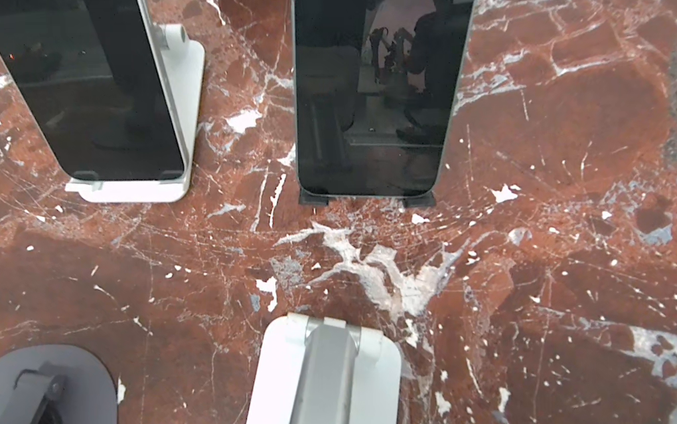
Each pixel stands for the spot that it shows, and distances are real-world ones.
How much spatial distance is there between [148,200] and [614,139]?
0.270 metres

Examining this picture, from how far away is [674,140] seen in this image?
0.915 feet

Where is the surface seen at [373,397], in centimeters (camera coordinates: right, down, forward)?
(1.4, 8.0, 21.2)

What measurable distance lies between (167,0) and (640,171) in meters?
0.318

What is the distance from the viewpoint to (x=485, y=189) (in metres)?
0.263

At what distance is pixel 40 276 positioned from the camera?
0.233 meters

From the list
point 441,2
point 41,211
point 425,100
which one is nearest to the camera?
point 441,2

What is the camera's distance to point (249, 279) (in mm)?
238

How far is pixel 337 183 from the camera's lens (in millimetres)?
233

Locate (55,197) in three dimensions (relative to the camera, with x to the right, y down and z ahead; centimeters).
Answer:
(-17.1, -0.8, 25.1)

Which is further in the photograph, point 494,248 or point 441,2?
point 494,248

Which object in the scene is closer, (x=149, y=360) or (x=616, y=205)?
(x=149, y=360)

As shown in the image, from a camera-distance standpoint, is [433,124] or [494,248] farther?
[494,248]

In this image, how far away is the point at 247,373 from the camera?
221mm

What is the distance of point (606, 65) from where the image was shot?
298 mm

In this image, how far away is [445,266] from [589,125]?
0.122 metres

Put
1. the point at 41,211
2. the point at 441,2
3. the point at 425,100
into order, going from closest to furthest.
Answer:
the point at 441,2, the point at 425,100, the point at 41,211

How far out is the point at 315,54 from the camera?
0.189 m

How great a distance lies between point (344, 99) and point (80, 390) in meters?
0.185

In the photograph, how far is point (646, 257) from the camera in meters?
0.252

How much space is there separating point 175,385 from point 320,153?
0.424ft

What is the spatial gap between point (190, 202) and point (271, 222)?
4.9cm

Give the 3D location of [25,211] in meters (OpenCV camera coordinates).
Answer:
(-0.188, 0.000, 0.247)
